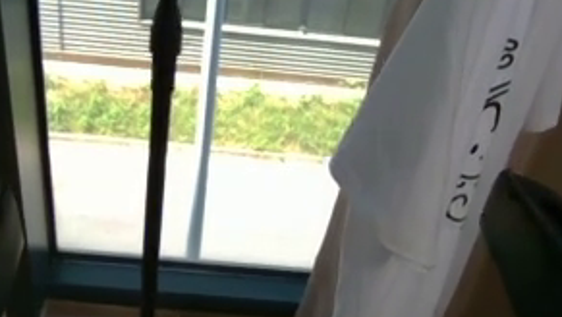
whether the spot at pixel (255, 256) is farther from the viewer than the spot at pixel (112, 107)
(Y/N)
Y
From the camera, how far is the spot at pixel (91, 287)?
Roughly 4.7 ft from the viewpoint.
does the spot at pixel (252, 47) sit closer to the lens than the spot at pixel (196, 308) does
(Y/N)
Y
